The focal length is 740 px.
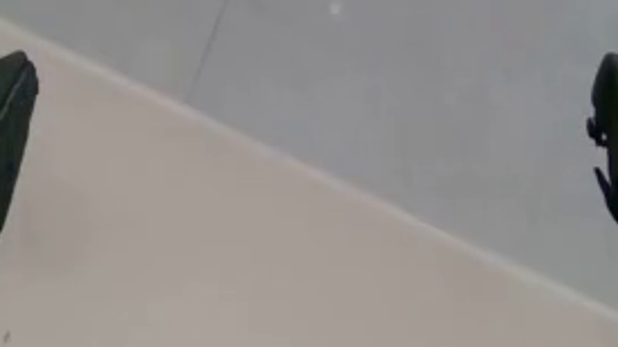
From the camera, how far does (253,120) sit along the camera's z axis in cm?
90.0

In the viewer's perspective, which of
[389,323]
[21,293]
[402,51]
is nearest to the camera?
[21,293]

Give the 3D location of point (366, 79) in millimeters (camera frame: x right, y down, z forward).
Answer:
(64, -109, 849)

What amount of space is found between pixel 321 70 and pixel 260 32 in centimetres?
8.5

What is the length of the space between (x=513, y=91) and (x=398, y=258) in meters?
0.256

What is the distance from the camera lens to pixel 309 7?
827 millimetres

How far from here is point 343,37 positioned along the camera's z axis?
0.833 metres

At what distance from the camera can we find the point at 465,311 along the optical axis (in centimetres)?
66.1

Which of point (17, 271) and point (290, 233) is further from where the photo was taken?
point (290, 233)

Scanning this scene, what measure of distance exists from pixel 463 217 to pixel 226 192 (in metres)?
0.341

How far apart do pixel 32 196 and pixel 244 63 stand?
1.218ft

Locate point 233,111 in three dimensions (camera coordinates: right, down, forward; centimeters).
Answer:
(-9.5, -7.7, 90.1)

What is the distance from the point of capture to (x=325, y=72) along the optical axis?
856 mm

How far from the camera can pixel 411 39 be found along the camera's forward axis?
32.25 inches

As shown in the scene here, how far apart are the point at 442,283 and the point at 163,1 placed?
45.9 centimetres

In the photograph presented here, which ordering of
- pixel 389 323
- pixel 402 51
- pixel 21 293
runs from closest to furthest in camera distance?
pixel 21 293
pixel 389 323
pixel 402 51

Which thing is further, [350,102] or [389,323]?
[350,102]

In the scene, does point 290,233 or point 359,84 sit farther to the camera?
point 359,84

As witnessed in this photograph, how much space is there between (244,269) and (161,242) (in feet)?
0.226

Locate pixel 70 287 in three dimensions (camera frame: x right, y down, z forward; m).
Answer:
(-0.162, 0.077, 0.499)

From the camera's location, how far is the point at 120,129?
2.265 feet

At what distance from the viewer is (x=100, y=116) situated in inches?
27.46

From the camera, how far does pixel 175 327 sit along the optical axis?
0.506 metres
